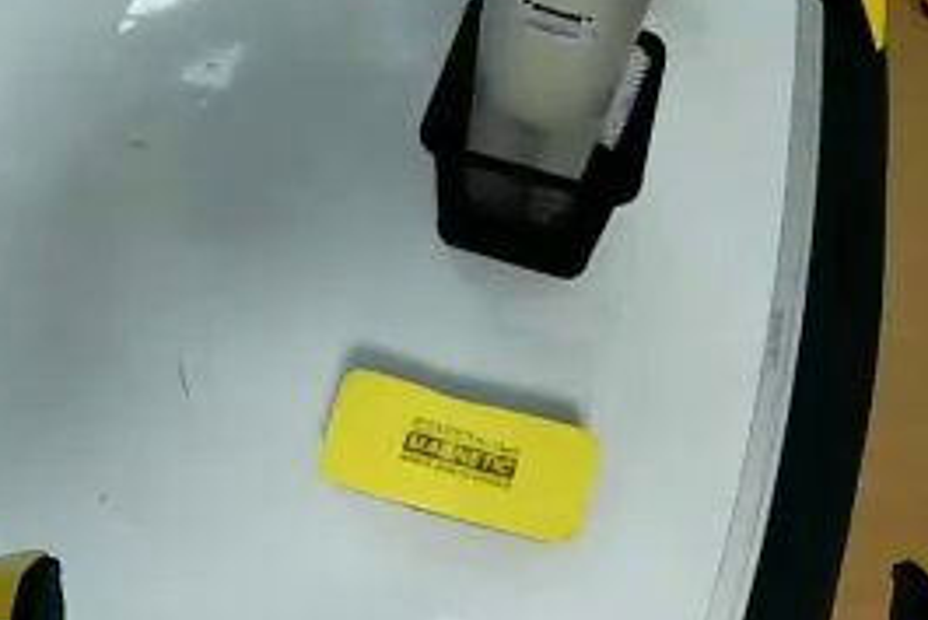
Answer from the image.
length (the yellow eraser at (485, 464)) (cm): 10.8
